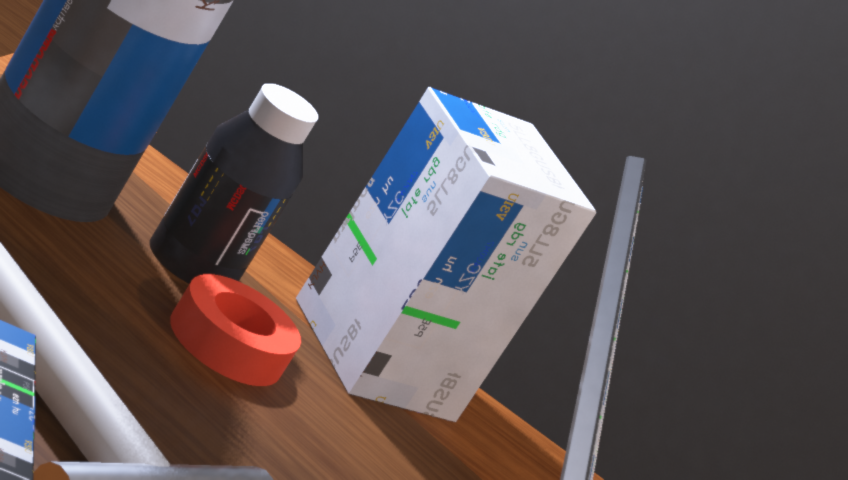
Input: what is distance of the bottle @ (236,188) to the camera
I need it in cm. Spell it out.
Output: One hundred twenty centimetres.
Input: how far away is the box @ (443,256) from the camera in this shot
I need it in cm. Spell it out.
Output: One hundred nineteen centimetres.
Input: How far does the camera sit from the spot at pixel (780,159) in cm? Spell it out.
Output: One hundred forty-eight centimetres.
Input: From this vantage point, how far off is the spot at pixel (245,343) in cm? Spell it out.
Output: One hundred sixteen centimetres.
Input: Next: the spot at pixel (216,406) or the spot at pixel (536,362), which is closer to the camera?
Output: The spot at pixel (216,406).
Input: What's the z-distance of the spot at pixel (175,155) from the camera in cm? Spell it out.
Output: One hundred sixty centimetres.
